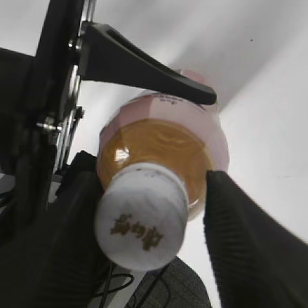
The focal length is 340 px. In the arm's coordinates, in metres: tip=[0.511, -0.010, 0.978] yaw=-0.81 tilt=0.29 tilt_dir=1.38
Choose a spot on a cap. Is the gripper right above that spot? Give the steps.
Cap: at (140, 218)
Spot straight below the gripper: (152, 198)
Offset right in the picture: about 0.001 m
Offset up in the picture: about 0.005 m, ignoring height (the point only appears below the landing spot because of the viewpoint)
Picture right, in the arm's axes = (cos(yaw), sin(yaw)) = (cos(-0.81), sin(-0.81)) = (0.689, -0.724)
Picture up, in the arm's axes = (-sin(yaw), cos(yaw)) = (0.724, 0.689)
Move = offset right * picture right + offset up * picture up = 0.001 * (0.689, -0.724) + 0.005 * (0.724, 0.689) = (0.004, 0.003) m
Goal = tip + move = (0.511, -0.010) + (0.004, 0.003) = (0.515, -0.007) m
Distance to move = sqrt(0.004^2 + 0.003^2) = 0.005 m
Lined up (within 0.02 m)? 0.005 < 0.02, so yes
